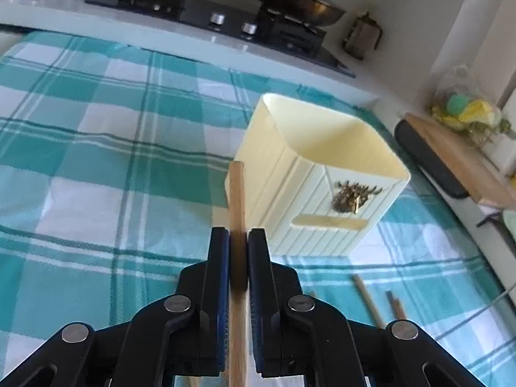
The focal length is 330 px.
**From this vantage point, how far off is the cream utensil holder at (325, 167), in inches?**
around 11in

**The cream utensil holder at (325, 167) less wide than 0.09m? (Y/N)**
N

